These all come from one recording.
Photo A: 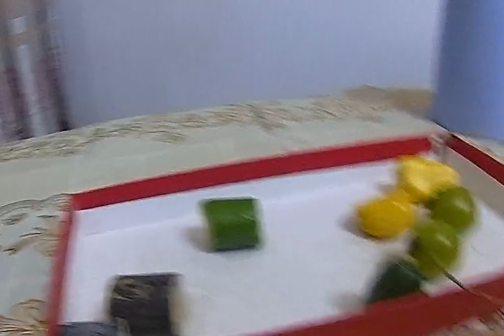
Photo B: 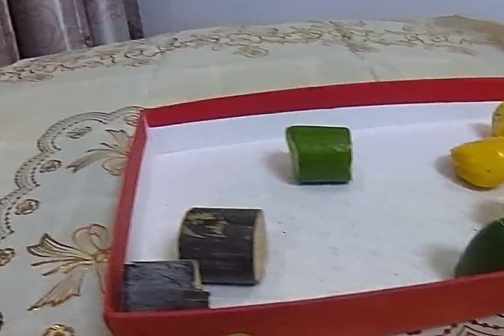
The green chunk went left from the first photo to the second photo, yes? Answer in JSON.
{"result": "no"}

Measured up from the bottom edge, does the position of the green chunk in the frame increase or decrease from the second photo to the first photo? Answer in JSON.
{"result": "decrease"}

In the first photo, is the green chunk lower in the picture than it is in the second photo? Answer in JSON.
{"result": "yes"}

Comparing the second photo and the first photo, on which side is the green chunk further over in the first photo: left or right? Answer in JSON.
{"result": "left"}

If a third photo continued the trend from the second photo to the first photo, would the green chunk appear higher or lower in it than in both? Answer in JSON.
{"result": "lower"}

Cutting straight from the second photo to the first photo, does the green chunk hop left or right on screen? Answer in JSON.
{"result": "left"}

